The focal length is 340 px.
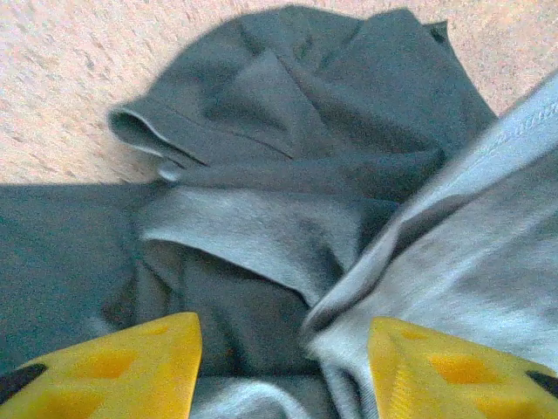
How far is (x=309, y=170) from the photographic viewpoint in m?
0.157

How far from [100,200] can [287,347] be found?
0.382 feet

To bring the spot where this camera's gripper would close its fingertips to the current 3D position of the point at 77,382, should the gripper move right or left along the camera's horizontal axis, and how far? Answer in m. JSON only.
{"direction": "left", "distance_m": 0.037}

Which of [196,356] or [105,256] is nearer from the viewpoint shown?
[196,356]

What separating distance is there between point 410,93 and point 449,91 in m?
0.031

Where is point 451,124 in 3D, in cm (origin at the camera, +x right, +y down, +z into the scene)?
(12.0, -5.9, 23.5)

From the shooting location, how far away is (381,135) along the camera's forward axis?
197mm

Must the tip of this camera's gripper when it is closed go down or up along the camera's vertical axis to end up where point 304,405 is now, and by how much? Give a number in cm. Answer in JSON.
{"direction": "down", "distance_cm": 4.5}

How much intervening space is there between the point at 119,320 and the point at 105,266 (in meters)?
0.027

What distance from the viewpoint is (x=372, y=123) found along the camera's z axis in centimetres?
19.5

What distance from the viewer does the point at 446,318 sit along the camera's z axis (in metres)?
0.131

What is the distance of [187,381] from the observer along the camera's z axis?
3.33 inches

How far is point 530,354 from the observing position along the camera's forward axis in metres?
0.126

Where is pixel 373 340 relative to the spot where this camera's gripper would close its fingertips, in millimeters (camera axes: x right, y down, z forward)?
(24, 0, -4)

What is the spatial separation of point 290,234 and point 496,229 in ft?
0.268

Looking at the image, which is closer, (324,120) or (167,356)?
(167,356)

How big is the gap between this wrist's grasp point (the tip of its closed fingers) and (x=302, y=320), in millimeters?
56

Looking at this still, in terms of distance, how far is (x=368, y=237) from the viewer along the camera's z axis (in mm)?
163

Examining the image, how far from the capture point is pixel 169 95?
0.179 m

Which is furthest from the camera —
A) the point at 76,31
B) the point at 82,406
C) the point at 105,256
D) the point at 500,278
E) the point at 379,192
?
the point at 76,31

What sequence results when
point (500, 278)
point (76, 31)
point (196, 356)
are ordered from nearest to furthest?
point (196, 356) < point (500, 278) < point (76, 31)

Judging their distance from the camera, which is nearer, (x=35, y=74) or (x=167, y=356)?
(x=167, y=356)

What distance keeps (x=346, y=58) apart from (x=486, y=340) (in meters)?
0.192

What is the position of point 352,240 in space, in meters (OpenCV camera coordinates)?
(0.035, 0.015, 0.159)

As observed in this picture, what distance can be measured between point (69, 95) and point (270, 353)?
174 mm

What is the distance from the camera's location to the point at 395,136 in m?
0.198

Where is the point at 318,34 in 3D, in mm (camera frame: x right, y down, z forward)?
(29, -126, 245)
